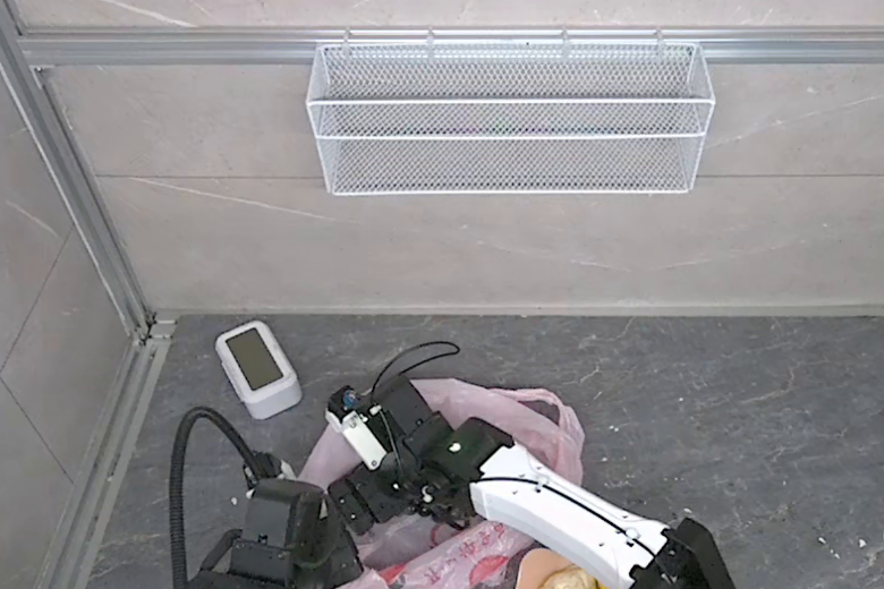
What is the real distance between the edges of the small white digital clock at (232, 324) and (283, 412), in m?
0.158
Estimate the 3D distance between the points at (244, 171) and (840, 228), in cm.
81.2
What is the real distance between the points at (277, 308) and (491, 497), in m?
0.653
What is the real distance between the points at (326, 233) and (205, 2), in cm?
33.3
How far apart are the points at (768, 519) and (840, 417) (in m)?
0.206
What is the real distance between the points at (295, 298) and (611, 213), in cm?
48.9
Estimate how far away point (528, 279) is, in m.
1.223
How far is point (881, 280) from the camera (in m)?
1.234
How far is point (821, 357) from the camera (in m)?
1.190
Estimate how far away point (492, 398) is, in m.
0.985
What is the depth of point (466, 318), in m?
1.229
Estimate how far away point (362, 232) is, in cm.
116.4
